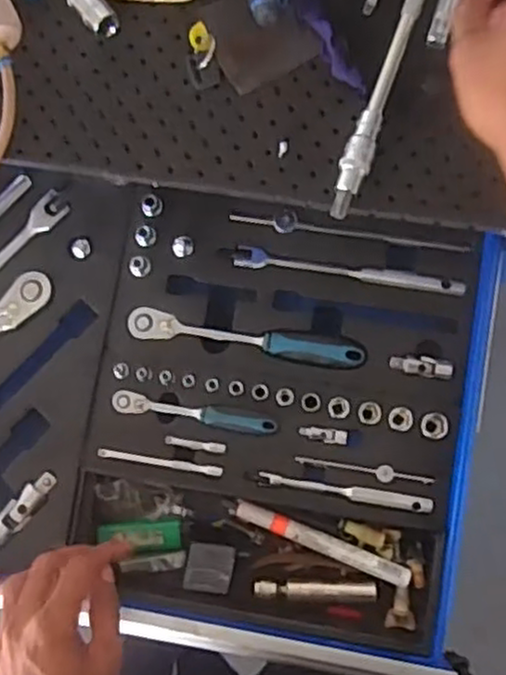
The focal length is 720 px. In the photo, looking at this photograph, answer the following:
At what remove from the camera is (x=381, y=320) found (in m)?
0.578

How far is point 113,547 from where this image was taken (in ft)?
1.701

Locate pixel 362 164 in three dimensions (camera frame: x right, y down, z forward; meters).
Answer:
(0.074, -0.117, 0.494)

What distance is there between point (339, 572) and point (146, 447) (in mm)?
183

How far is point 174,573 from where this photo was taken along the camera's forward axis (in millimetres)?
578

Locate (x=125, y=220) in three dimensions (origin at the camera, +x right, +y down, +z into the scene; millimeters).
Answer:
(-106, -97, 601)

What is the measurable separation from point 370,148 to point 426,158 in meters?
0.043

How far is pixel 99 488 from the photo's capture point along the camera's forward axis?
575mm

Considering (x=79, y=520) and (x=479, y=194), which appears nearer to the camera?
(x=479, y=194)

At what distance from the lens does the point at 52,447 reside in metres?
0.579

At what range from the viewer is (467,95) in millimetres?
416

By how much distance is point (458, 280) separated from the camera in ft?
1.905

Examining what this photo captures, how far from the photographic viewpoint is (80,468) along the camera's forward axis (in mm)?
574

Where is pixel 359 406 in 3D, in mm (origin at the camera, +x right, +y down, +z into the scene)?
(83, 54, 566)

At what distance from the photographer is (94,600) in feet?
1.633

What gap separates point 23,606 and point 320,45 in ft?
1.438

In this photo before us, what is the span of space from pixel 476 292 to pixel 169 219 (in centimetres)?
25.5

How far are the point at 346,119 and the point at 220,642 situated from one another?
0.386m

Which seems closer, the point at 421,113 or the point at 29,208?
the point at 421,113

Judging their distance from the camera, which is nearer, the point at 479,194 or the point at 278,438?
the point at 479,194

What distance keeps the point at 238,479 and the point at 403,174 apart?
262 mm
